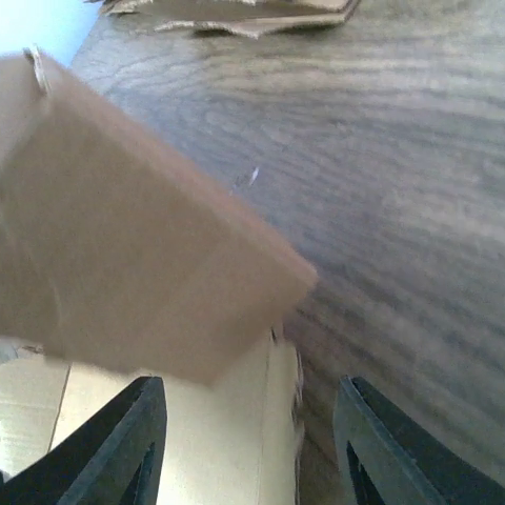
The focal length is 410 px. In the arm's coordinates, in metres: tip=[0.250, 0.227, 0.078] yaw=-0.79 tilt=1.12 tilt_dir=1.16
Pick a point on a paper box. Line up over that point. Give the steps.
Paper box: at (94, 247)
Going straight down, the gripper lands at: (368, 433)
Gap right in the image ≈ -0.027 m
Gap up in the image ≈ 0.037 m
Image right, in the arm's axes = (cos(yaw), sin(yaw)) = (cos(-0.79), sin(-0.79)) = (0.704, -0.710)
Image up, in the arm's axes = (-sin(yaw), cos(yaw)) = (0.710, 0.704)
Move = gap right × image right + gap up × image up = -0.027 × (0.704, -0.710) + 0.037 × (0.710, 0.704) = (0.007, 0.045) m
Target = tip + move = (0.250, 0.227) + (0.007, 0.045) = (0.257, 0.272) m
Distance to move = √(0.007² + 0.045²) = 0.046 m
Already lined up (within 0.02 m)? 0.046 ≥ 0.02, so no
